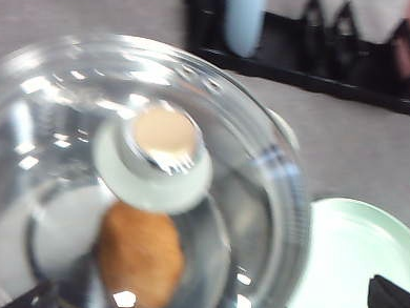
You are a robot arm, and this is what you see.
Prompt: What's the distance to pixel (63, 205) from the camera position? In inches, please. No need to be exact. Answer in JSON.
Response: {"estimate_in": 16}

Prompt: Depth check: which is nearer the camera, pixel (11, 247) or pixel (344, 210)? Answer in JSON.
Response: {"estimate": "pixel (11, 247)"}

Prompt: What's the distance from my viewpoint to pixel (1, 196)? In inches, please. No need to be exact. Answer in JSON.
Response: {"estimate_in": 14}

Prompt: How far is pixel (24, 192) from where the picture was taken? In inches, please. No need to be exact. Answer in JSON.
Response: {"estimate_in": 15}

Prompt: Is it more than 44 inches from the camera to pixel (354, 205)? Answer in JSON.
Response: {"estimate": false}

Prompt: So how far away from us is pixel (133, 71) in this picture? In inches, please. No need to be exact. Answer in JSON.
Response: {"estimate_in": 14}

